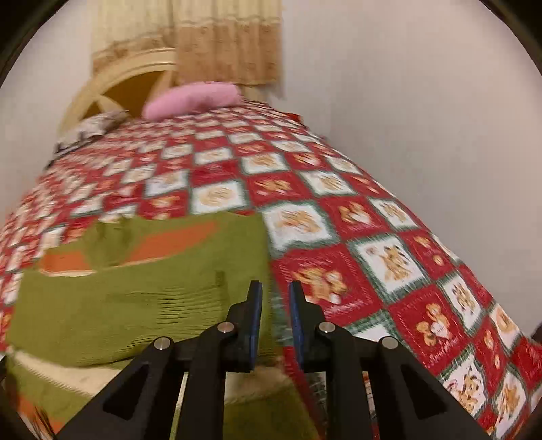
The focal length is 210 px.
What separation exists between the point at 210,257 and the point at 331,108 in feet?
6.147

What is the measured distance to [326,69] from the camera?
1.320m

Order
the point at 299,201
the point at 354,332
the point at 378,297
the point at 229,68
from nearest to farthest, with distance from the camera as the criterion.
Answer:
the point at 354,332
the point at 378,297
the point at 299,201
the point at 229,68

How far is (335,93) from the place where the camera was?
1.439 m

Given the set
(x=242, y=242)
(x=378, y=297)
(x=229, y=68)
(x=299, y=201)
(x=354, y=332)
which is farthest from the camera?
(x=229, y=68)

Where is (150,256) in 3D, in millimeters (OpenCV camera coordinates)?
(-147, 27, 218)

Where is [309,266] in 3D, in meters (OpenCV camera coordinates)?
(0.037, 0.035, 0.215)

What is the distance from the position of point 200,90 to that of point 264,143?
0.731 meters

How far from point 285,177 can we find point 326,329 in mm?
309

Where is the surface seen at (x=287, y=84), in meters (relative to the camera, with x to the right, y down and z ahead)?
(0.108, -1.203, 1.365)

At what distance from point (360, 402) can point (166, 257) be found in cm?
23.1

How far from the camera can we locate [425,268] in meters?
0.217

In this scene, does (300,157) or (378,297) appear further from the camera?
(300,157)

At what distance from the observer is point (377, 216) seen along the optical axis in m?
0.294

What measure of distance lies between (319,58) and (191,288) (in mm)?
1900

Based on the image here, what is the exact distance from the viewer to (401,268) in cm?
21.6

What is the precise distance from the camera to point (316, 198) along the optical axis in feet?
1.015

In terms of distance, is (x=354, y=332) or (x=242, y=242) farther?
(x=242, y=242)

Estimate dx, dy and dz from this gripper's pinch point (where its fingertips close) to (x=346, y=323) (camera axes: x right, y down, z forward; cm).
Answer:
(6.4, 4.4, 3.8)

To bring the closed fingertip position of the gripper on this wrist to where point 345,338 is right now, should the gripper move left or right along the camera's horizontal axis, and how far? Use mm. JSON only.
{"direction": "right", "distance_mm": 26}

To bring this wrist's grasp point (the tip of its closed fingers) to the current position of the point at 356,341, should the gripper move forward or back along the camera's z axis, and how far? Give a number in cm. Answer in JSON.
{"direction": "back", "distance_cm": 5.8}

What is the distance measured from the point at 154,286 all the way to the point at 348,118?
1.750m

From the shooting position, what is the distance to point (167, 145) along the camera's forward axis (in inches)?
20.64

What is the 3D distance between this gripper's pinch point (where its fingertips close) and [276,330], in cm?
5.6

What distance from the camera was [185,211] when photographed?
287 millimetres

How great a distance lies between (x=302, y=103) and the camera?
1.510 m

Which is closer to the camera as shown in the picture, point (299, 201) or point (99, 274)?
point (99, 274)
